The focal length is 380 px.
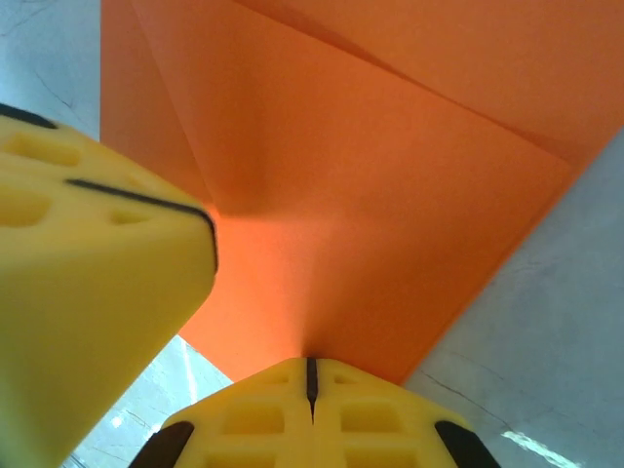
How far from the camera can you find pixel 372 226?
70 mm

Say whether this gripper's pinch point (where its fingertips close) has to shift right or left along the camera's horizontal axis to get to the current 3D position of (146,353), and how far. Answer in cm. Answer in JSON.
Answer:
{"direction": "left", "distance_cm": 2.6}

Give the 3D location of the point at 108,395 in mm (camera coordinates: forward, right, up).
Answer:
(53, -28, -22)

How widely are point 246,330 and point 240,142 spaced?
0.050m

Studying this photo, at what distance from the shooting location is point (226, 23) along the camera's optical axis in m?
0.070

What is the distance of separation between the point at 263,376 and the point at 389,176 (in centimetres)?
4.8

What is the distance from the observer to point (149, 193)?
0.206 ft

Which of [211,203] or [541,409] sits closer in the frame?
[541,409]

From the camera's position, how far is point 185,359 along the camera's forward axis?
0.124 metres

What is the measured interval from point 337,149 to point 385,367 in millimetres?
46

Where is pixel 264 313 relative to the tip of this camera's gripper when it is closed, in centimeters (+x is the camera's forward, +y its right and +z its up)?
(0.2, -1.2, 1.6)

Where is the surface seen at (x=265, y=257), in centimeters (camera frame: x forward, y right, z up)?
(8.7, -0.9, -0.5)

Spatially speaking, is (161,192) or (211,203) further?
(211,203)

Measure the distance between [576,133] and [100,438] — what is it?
240mm

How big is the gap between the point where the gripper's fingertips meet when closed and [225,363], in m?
0.032

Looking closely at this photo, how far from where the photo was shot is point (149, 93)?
87mm

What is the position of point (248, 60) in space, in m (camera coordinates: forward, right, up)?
(0.070, -0.011, 0.032)

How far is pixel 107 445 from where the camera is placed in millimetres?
198

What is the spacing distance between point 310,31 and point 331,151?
0.065 ft

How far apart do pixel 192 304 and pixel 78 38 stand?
2.96 inches

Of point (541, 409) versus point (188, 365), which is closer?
point (541, 409)

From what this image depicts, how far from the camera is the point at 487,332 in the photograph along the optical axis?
6.7 cm

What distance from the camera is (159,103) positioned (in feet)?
0.282

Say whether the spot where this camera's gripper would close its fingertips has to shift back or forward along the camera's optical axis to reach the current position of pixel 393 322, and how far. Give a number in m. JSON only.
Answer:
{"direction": "back", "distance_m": 0.018}

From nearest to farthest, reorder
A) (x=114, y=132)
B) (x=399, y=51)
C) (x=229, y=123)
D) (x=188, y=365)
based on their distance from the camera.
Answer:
(x=399, y=51) < (x=229, y=123) < (x=114, y=132) < (x=188, y=365)

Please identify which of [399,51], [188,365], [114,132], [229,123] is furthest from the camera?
[188,365]

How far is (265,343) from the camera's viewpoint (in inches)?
3.89
